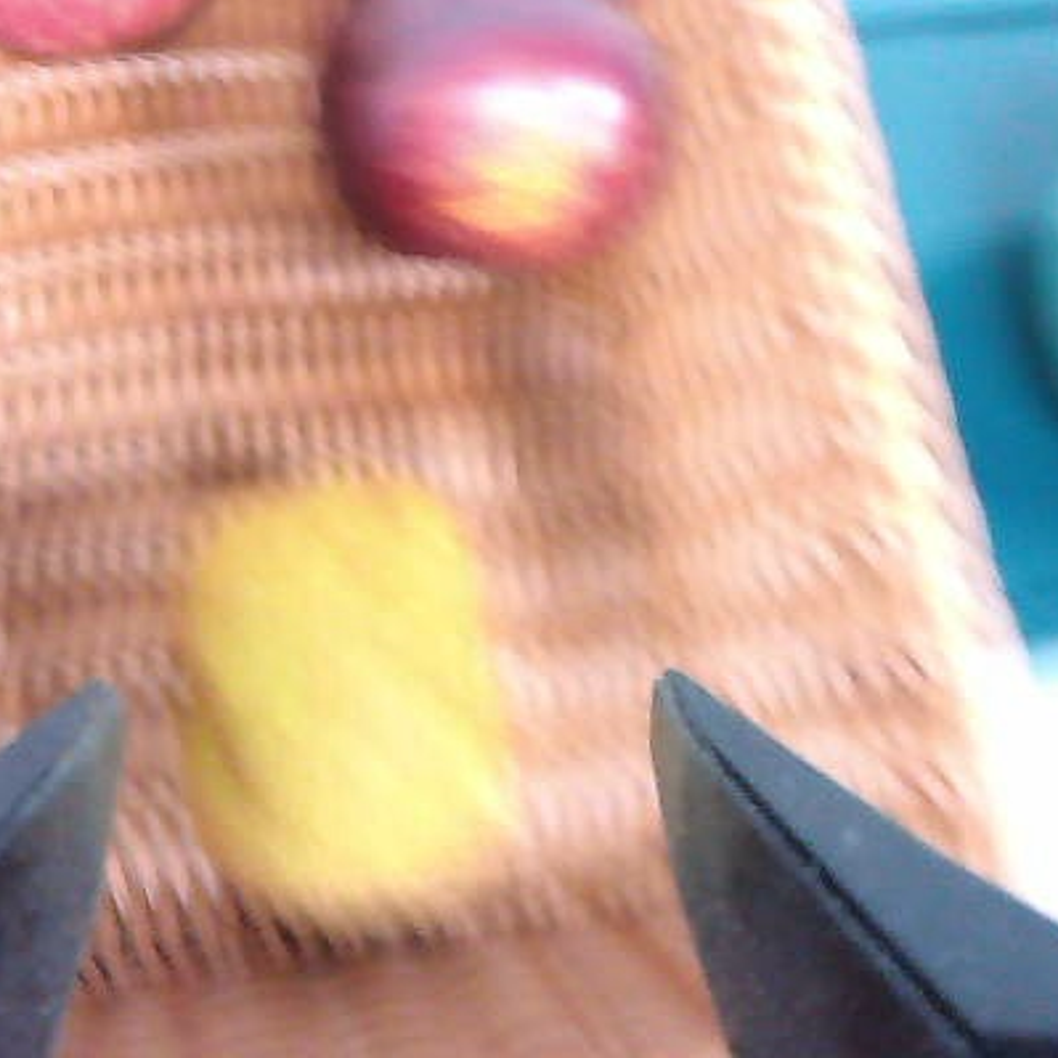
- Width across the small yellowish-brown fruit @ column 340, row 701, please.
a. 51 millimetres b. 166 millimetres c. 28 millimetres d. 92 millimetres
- a
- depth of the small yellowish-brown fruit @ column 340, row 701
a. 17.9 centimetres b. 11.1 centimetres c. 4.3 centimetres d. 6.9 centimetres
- a
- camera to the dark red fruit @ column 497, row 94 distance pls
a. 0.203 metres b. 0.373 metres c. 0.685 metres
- a
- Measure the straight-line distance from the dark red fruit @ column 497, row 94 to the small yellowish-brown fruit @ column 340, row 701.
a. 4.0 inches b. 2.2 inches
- a
